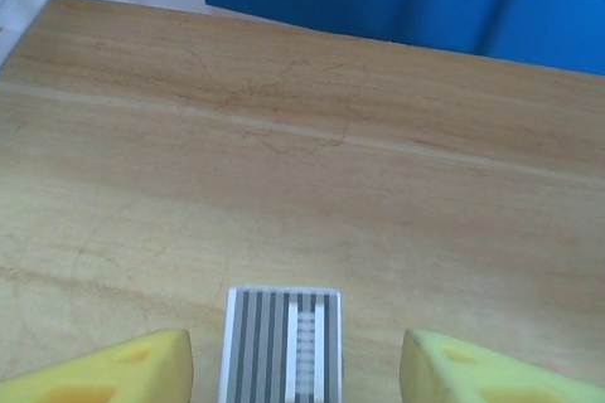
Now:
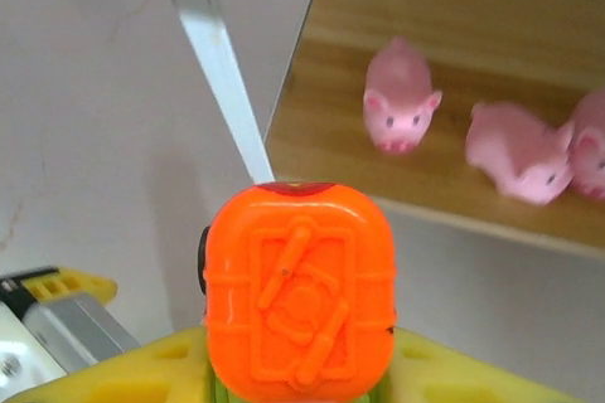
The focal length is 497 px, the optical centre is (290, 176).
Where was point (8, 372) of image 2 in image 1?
out of view
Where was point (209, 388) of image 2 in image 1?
on the gripper
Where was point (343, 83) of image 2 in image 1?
hidden
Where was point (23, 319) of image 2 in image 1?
out of view
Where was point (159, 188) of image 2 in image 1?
out of view
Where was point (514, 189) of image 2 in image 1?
out of view
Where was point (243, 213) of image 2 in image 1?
moved
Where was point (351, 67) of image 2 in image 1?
hidden
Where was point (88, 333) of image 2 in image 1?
out of view
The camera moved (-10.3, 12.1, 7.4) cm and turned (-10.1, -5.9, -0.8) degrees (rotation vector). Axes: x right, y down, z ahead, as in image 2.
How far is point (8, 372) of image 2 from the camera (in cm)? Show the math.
Same point in image 1: out of view, so can't triangulate
Depth ≈ 16.8 cm
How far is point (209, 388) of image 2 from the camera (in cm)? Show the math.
Same point in image 1: it moves with the camera, so can't triangulate
Depth ≈ 7.2 cm
